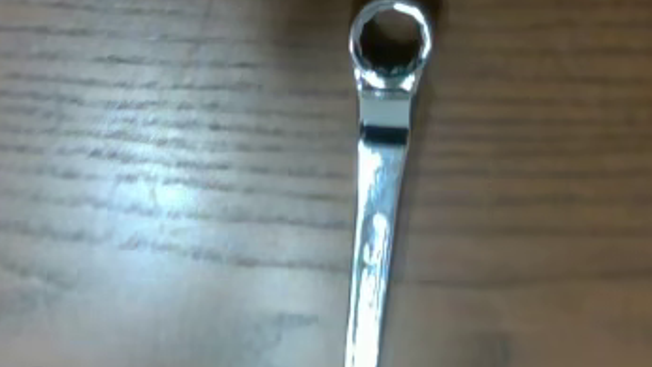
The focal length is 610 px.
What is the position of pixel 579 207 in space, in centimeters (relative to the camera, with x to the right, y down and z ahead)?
(6.6, 0.6, 15.6)

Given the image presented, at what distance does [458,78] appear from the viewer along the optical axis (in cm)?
14.2

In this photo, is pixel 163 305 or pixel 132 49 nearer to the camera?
pixel 132 49

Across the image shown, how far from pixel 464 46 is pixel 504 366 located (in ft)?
0.329

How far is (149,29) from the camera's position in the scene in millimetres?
141

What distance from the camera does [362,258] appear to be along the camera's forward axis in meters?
0.156

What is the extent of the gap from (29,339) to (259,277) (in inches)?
3.04

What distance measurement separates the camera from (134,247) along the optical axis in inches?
6.70

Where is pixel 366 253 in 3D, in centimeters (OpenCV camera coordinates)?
(1.0, 1.8, 15.4)

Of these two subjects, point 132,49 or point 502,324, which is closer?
point 132,49

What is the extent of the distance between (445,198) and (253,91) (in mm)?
56

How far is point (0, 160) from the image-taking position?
6.28 inches

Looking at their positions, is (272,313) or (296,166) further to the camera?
(272,313)

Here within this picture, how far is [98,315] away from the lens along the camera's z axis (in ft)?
0.598

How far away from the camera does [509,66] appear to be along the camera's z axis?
0.140 metres

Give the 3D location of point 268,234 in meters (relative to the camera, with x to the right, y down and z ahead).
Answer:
(-0.015, 0.014, 0.165)

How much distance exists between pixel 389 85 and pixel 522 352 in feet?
0.316

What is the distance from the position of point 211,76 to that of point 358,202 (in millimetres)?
46

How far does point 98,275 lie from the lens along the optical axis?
0.175 metres

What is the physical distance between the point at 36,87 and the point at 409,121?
0.295ft

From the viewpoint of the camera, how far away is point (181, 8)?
13.8 cm
